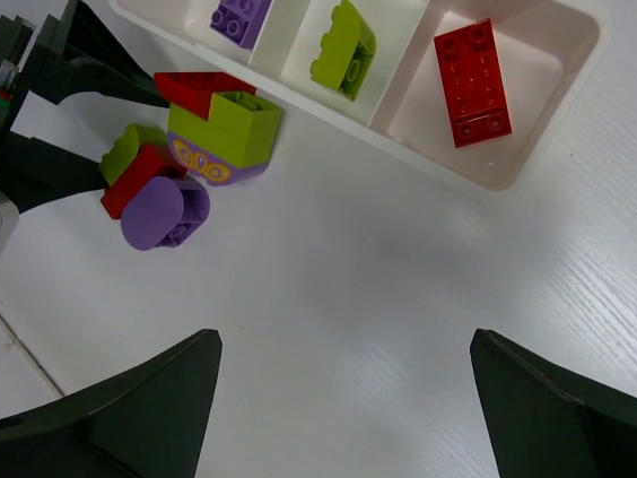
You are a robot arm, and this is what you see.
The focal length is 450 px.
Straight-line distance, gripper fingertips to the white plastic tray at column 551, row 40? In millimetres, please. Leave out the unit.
203

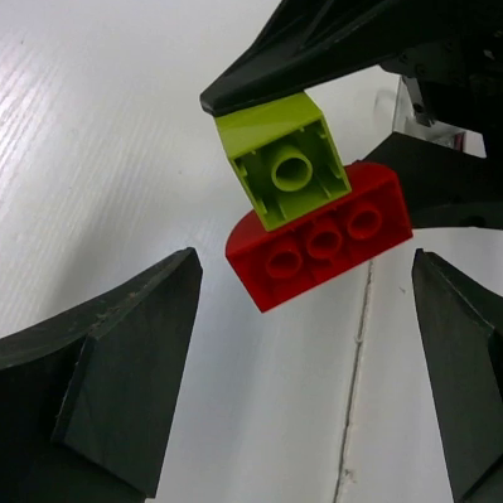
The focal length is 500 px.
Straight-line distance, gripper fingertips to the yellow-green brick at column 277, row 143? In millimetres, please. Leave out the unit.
39

